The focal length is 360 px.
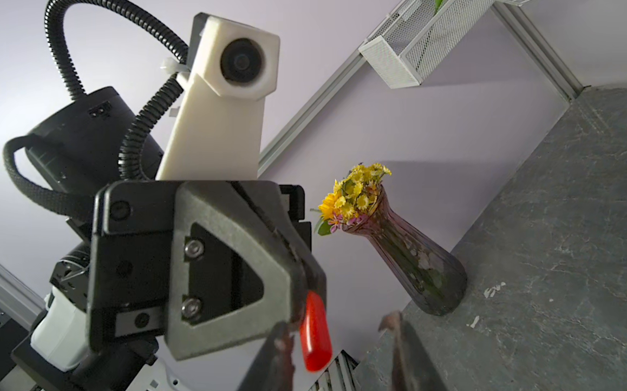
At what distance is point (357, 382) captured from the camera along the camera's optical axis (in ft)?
2.32

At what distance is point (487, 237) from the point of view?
0.65 m

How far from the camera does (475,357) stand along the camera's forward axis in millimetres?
527

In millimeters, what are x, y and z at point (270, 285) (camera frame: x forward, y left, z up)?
(119, 13, -25)

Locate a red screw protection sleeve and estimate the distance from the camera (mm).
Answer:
(315,330), 109 mm

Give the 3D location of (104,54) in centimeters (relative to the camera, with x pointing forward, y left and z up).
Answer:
(65.6, 37.5, 24.0)

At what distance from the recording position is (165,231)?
15.6 centimetres

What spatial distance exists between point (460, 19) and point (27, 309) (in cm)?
88.5

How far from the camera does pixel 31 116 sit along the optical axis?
2.190ft

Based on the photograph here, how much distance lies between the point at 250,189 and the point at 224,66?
0.159ft

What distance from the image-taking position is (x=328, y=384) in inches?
30.68

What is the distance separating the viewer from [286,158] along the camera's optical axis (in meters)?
0.72

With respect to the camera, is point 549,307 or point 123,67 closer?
point 549,307

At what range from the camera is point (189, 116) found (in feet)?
0.50

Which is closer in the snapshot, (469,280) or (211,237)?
(211,237)

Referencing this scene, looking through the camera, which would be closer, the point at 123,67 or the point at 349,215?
the point at 349,215

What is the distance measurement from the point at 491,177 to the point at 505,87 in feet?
0.59

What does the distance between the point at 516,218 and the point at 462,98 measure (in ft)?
0.82
